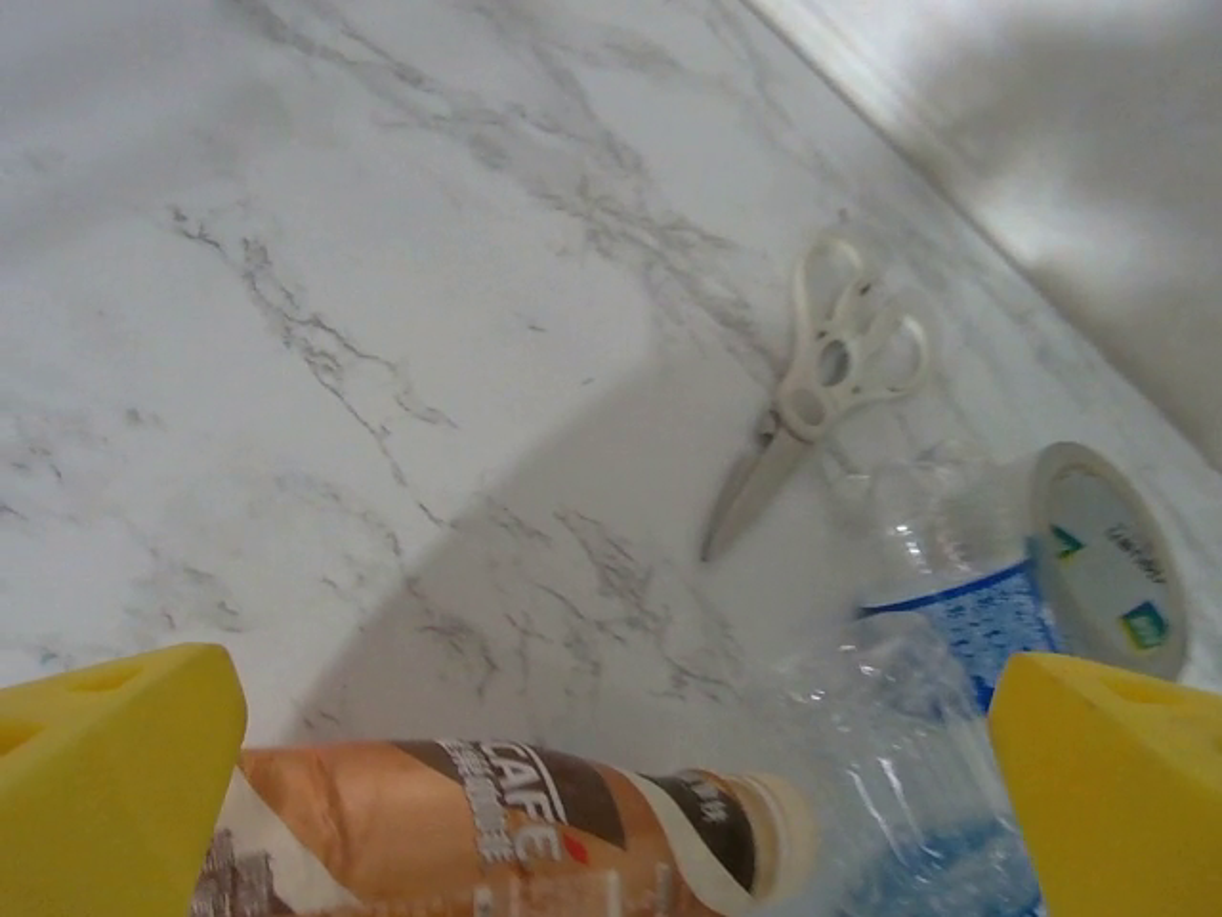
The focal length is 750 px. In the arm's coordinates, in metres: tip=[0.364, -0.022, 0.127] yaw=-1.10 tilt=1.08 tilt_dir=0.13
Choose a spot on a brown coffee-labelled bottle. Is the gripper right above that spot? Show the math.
Brown coffee-labelled bottle: pixel (497, 831)
Where the gripper would land: (430, 736)
Error right in the picture ~ 0.010 m
Error up in the picture ~ -0.018 m
Picture right, in the arm's axes = (cos(yaw), sin(yaw)) = (cos(-1.10), sin(-1.10)) = (0.454, -0.891)
Picture up, in the arm's axes = (-sin(yaw), cos(yaw)) = (0.891, 0.454)
Move = error right * picture right + error up * picture up = 0.010 * (0.454, -0.891) + (-0.018) * (0.891, 0.454) = (-0.011, -0.017) m
Target = tip + move = (0.364, -0.022) + (-0.011, -0.017) = (0.353, -0.039) m
Distance to move = sqrt((-0.011)**2 + (-0.017)**2) = 0.02025 m
Lined up (within 0.02 m)? 0.02025 >= 0.02, so no
